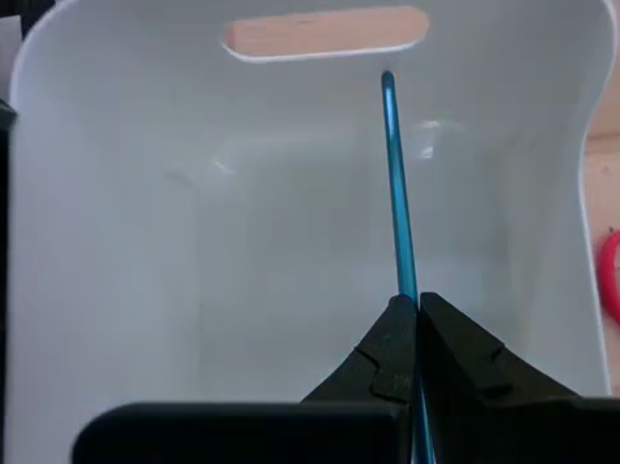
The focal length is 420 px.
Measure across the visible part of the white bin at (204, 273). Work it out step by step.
True size ≈ 14.7 cm
Opposite edges: (12, 233), (586, 233)
Size in pixels = 586 - 12 = 574 px
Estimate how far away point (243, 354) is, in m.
0.166
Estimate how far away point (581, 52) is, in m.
0.109
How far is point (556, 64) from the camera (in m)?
0.120
